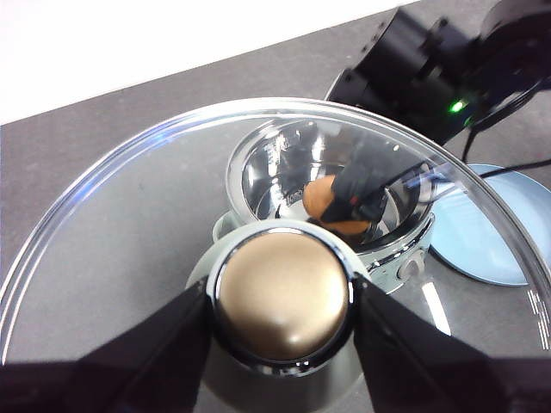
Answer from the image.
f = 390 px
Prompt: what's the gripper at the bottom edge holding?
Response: the knob of a clear lid

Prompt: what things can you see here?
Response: there's a clear lid with a round knob, a shiny pot with something orange in it, a light blue plate, and a black robot gripper with a green light, all at a dark grey table.

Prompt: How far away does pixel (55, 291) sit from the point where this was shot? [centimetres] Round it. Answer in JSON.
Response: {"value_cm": 51}

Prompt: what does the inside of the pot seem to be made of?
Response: it looks like shiny metal, probably stainless steel.

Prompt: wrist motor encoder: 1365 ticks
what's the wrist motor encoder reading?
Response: the wrist motor encoder reads 1365 ticks.

